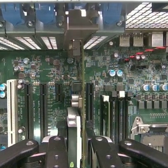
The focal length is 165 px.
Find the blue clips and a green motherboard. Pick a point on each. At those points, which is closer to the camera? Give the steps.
Blue clips: at (12, 13), depth: about 9.9 cm
Green motherboard: at (50, 70), depth: about 22.1 cm
Depths: 9.9 < 22.1
Closer: blue clips
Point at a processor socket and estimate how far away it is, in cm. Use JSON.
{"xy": [158, 132], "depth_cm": 22.4}
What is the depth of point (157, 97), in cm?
22.5
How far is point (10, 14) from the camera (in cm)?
9.9
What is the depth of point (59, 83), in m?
0.21
